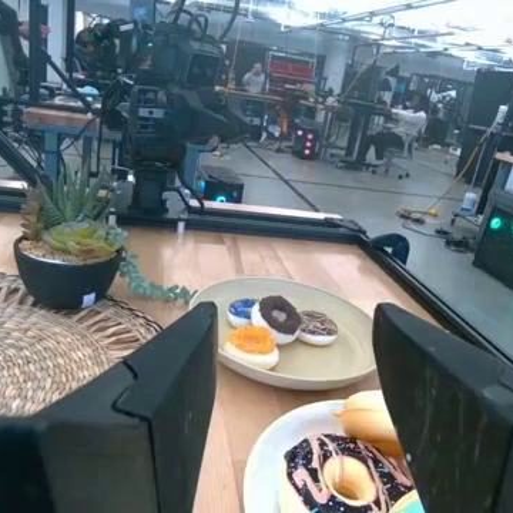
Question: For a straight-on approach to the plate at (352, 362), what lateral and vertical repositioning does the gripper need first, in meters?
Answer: Right: 0.091 metres and down: 0.194 metres

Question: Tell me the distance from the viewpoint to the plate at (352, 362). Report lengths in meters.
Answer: 0.438 metres

